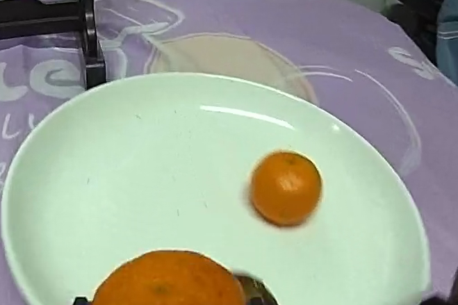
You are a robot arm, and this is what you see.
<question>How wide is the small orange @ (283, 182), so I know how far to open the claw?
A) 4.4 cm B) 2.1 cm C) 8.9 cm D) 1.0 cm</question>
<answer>A)</answer>
